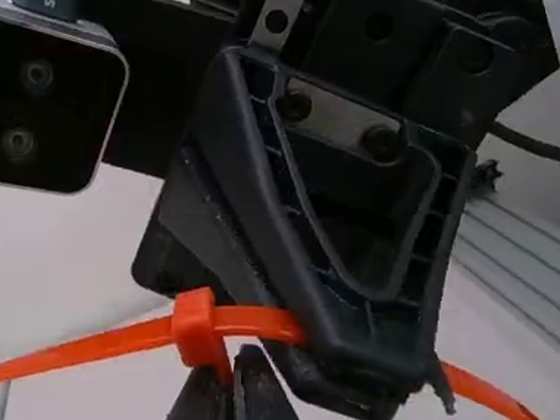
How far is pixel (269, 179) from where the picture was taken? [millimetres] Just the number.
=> 101
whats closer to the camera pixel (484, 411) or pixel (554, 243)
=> pixel (484, 411)
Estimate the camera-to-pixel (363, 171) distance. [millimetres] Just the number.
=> 130
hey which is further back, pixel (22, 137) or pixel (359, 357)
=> pixel (22, 137)
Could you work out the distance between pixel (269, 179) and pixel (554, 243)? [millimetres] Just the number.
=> 728
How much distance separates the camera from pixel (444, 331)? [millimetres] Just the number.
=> 719
